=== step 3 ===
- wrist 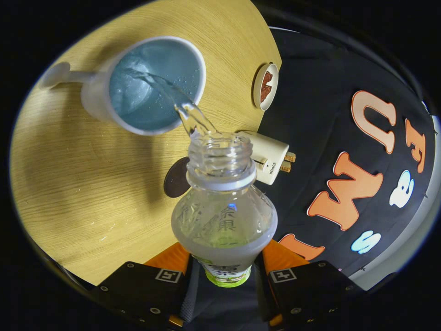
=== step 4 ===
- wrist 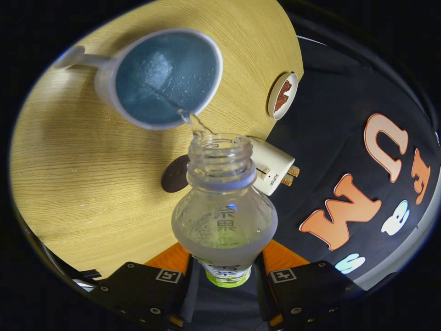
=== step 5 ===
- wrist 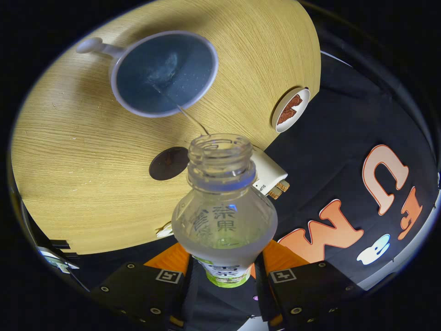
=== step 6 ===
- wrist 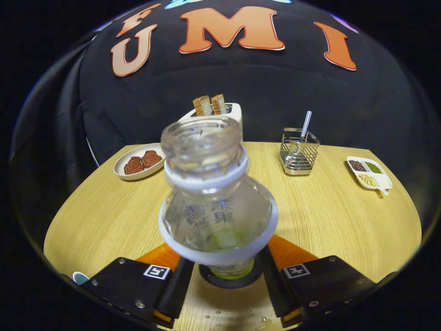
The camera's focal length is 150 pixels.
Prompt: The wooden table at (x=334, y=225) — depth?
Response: About 18.6 cm.

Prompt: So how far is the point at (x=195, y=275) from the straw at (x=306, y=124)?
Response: About 42.5 cm.

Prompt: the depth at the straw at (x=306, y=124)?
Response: About 32.4 cm.

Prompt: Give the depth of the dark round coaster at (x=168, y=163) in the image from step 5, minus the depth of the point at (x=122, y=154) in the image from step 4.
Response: 11.6 cm.

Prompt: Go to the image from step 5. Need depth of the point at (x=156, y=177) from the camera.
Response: About 29.7 cm.

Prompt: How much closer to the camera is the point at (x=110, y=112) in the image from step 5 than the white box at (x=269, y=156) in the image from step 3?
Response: 26.8 cm.

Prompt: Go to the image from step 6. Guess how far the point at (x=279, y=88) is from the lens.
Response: About 38.4 cm.

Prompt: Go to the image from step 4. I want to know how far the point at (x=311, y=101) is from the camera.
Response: About 52.3 cm.

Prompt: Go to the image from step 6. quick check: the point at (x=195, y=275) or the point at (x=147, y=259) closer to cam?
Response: The point at (x=147, y=259).

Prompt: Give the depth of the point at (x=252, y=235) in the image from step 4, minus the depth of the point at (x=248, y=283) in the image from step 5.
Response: -49.1 cm.

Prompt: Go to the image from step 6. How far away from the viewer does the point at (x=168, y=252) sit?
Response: About 9.5 cm.

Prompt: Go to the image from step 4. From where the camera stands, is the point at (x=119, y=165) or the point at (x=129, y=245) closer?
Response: The point at (x=119, y=165).

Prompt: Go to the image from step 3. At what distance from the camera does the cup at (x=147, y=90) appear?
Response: About 14.0 cm.

